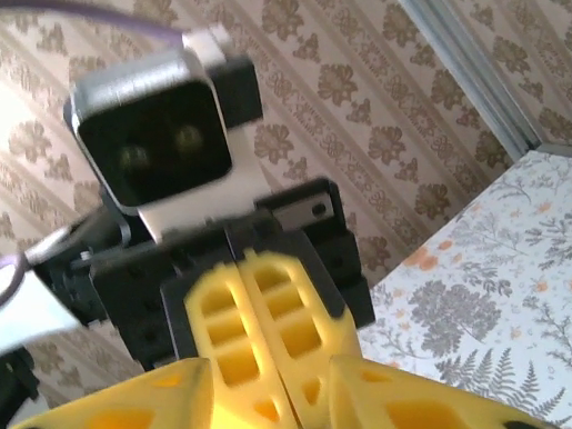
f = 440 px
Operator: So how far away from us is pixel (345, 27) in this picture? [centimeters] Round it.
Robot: about 69 centimeters
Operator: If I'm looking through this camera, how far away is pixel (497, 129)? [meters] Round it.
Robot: about 0.76 meters
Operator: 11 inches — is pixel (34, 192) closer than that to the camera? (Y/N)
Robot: N
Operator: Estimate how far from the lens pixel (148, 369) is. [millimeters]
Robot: about 173 millimeters
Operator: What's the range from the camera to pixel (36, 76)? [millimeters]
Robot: about 640 millimeters
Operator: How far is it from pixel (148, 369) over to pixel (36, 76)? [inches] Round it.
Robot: about 25 inches
